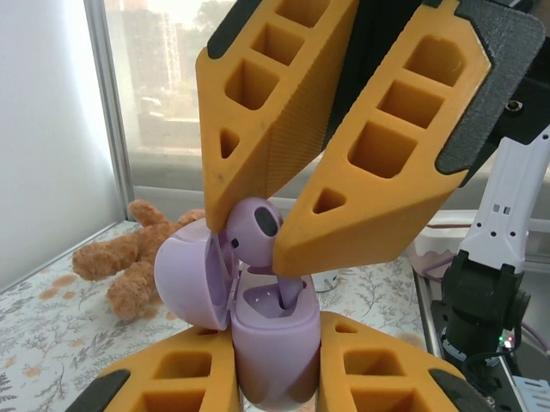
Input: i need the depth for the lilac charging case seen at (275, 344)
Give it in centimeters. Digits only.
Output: 6.7
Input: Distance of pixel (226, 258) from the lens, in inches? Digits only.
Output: 3.3
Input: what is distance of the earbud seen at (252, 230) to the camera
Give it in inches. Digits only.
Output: 2.8
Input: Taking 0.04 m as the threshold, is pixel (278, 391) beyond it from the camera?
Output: yes
